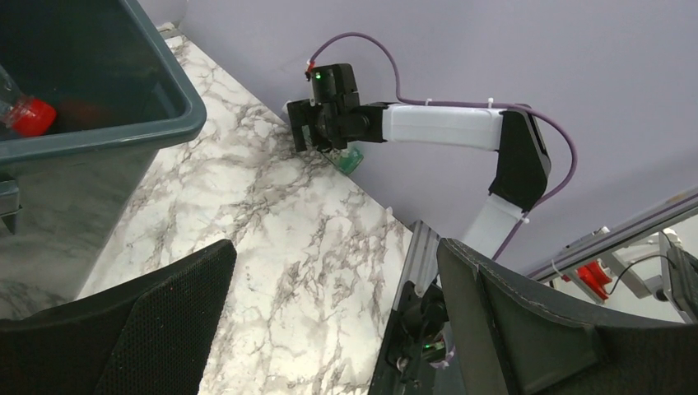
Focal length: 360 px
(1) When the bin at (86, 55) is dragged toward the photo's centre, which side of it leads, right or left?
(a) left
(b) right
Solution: b
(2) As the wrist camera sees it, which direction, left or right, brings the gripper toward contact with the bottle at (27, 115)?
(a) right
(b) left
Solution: b
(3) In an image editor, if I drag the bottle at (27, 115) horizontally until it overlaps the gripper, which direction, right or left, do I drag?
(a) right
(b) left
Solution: a
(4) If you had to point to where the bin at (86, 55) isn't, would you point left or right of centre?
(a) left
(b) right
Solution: b
